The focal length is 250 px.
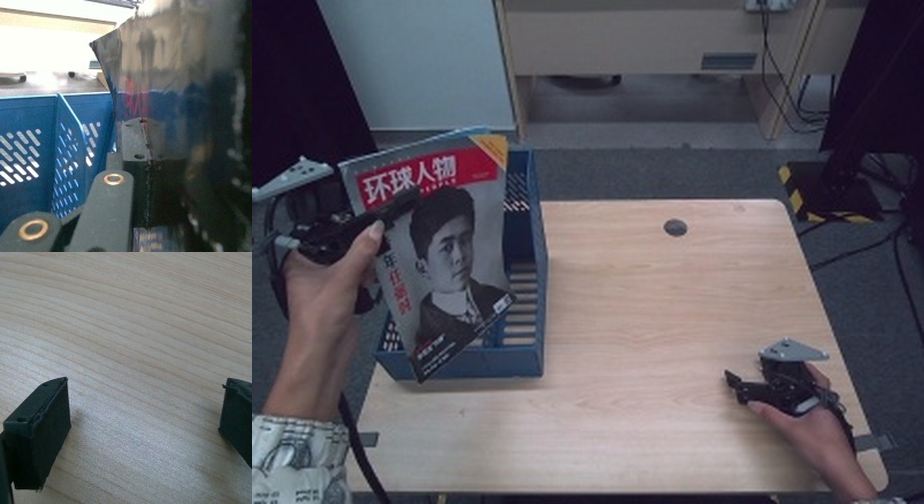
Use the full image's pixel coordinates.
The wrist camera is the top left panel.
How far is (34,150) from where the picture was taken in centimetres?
31.5

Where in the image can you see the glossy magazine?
[223, 103]

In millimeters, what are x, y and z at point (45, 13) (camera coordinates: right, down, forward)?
(-448, -626, 1372)

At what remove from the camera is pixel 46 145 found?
0.32m

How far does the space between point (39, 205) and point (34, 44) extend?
129.0cm

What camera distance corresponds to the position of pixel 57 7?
137.7cm

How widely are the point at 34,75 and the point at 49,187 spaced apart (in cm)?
202.6

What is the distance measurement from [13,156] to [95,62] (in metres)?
1.49

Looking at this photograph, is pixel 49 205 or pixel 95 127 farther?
pixel 49 205

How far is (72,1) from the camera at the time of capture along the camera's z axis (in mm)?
1501

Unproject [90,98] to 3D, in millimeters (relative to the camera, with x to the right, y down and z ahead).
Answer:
(-45, -35, 313)

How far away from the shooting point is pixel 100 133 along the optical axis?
356mm

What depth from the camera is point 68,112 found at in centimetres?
25.9

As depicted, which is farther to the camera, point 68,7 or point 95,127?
point 68,7

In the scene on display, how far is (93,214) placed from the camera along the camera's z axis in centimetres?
6.0

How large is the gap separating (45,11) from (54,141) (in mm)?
1275

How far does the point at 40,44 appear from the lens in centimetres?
146.3

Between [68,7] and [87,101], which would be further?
[68,7]
